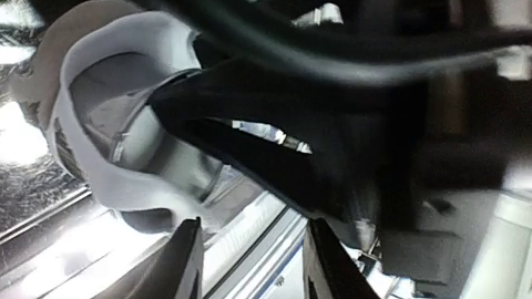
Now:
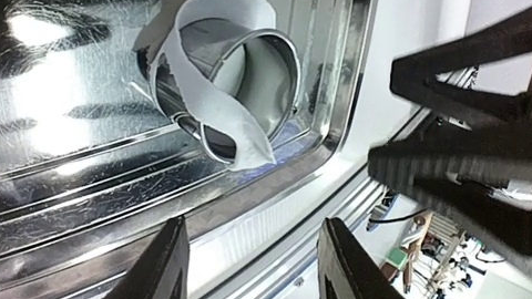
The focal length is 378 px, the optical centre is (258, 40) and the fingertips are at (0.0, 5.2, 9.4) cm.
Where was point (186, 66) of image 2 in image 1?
[83, 142]
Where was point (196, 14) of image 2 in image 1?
[88, 60]
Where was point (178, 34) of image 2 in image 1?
[68, 96]
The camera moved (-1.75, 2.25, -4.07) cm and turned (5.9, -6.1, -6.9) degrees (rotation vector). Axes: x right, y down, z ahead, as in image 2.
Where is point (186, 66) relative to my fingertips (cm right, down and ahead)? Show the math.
Match in image 1: (83, 142)
Lens distortion: large, but it has little effect on this depth
Corrected for the turn = (83, 142) rotated by (-5.9, 6.1, 6.9) degrees = (112, 160)
Parallax in y = 160 - 66 = 94 px
Pixels from centre = 160 - 40 = 120 px
Depth = (focal length · move down - pixels from centre · move ahead) / parallax = (378 · 2.25 - 120 · (-4.07)) / 94 = (850.5 - (-488.4)) / 94 = 1338.9 / 94 = 14.2 cm
Right of the camera = (x - centre x) · depth / focal length = (186 - 258) · 14.2 / 378 = -2.7 cm
Down from the camera = (y - centre y) · depth / focal length = (66 - 40) · 14.2 / 378 = 1.0 cm
From the fingertips = (right, down, depth) - fingertips = (-2.7, 1.0, 14.2) - (0.0, 5.2, 9.4) = (-2.7, -4.2, 4.8) cm
Between the fingers? no
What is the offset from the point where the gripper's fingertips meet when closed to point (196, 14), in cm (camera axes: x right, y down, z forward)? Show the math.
Match in image 1: (88, 60)
Lens distortion: too large to triangulate
Depth by eye ≈ 16.4 cm
Right of the camera = (x - centre x) · depth / focal length = (196 - 258) · 16.4 / 378 = -2.7 cm
Down from the camera = (y - centre y) · depth / focal length = (14 - 40) · 16.4 / 378 = -1.1 cm
From the fingertips = (right, down, depth) - fingertips = (-2.7, -1.1, 16.4) - (0.0, 5.2, 9.4) = (-2.7, -6.3, 7.0) cm
Between the fingers? no
